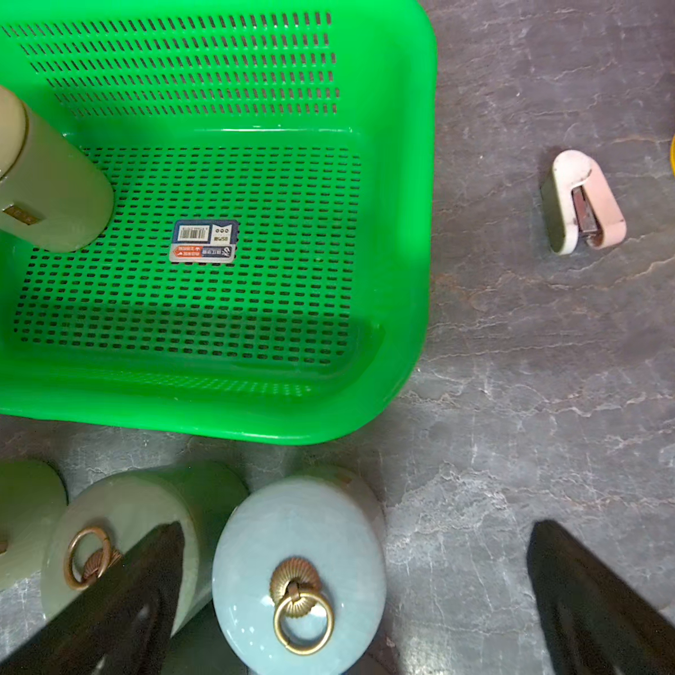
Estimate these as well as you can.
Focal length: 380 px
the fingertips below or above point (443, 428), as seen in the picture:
below
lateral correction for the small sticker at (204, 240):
left
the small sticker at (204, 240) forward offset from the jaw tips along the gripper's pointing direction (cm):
24.5
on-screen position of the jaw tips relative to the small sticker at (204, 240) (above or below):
below
